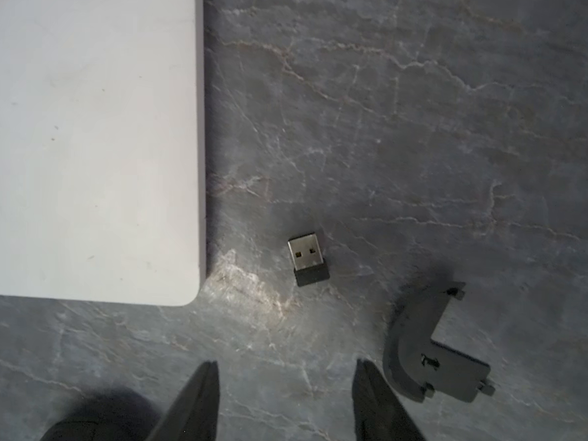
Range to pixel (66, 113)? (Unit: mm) approx. 119 millimetres
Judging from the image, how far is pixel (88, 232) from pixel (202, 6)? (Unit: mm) approx. 92 millimetres
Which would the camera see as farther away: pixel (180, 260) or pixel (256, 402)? pixel (256, 402)
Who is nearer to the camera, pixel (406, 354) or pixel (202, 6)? pixel (202, 6)
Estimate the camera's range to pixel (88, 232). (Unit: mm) approx. 131 millimetres
